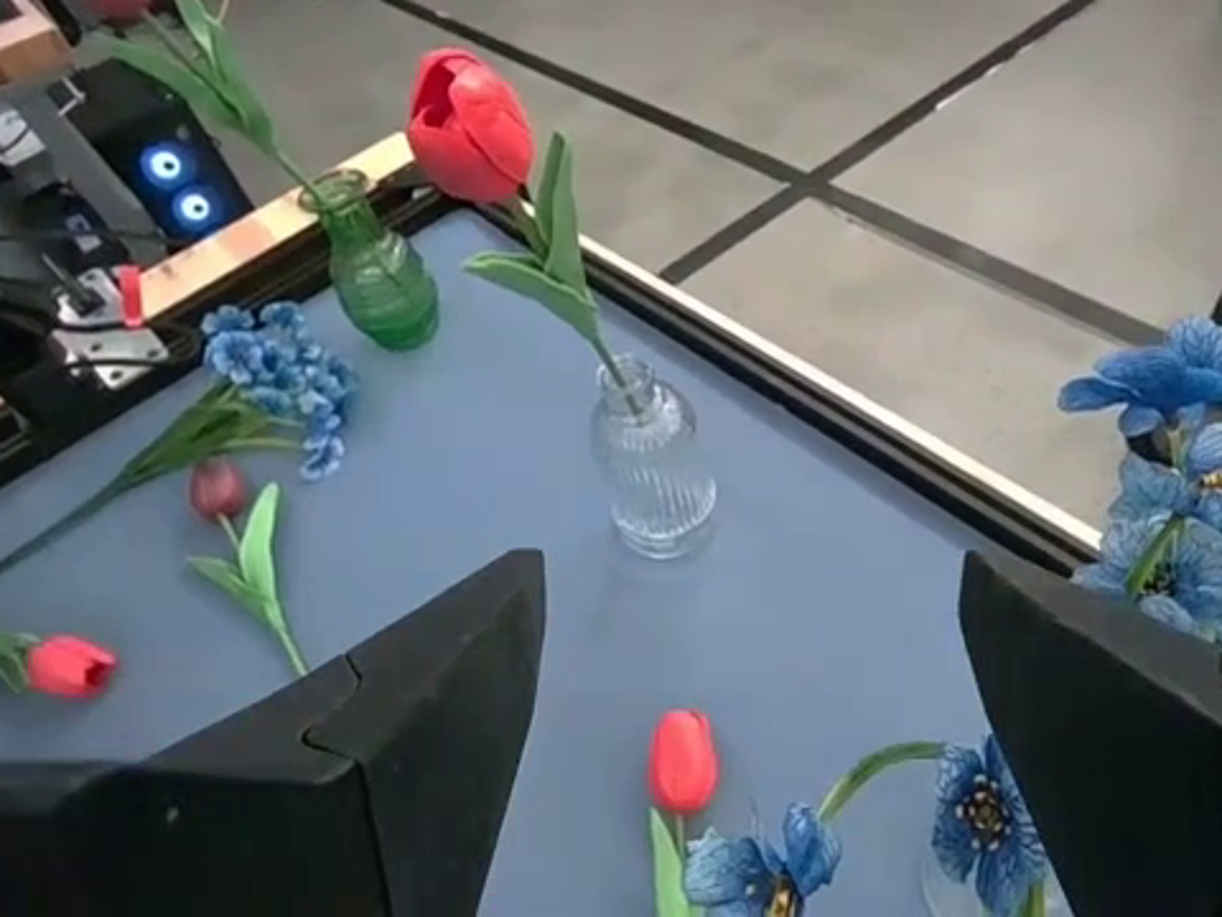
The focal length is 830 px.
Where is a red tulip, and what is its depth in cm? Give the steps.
Location: (464, 126)
Edges: (455, 195), (487, 66)
Size in pixels = sqrt((487 - 455)^2 + (195 - 66)^2) = 133 px
Actual size ≈ 3.7 cm
Depth = focal length * actual size / size in pixels = 830 * 3.7 / 133 = 23.1 cm
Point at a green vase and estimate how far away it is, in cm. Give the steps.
Location: (385, 289)
Edges: (328, 173), (414, 347)
Size in pixels = sqrt((414 - 328)^2 + (347 - 173)^2) = 194 px
Actual size ≈ 13.8 cm
Depth = focal length * actual size / size in pixels = 830 * 13.8 / 194 = 59.0 cm
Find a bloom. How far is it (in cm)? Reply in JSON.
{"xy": [986, 836], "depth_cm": 14.7}
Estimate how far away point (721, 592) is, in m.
0.482
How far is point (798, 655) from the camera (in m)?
0.451
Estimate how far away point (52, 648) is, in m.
0.483
